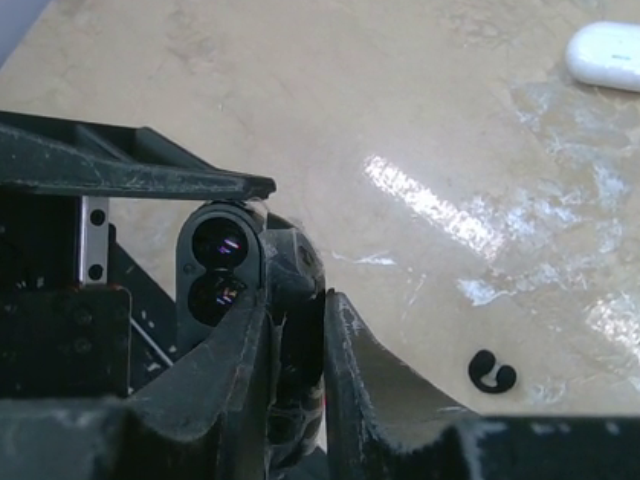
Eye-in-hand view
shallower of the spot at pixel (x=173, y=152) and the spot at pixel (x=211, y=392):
the spot at pixel (x=211, y=392)
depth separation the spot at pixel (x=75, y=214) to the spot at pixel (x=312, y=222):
22.5 cm
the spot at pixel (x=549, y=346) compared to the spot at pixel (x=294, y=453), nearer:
the spot at pixel (x=294, y=453)
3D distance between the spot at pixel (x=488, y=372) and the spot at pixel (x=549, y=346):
3.8 cm
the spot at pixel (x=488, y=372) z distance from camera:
35.7 cm
